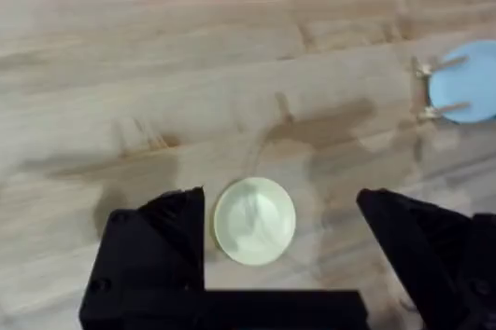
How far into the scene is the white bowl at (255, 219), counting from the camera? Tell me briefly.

The estimated depth of the white bowl at (255, 219) from the camera is 0.445 meters.

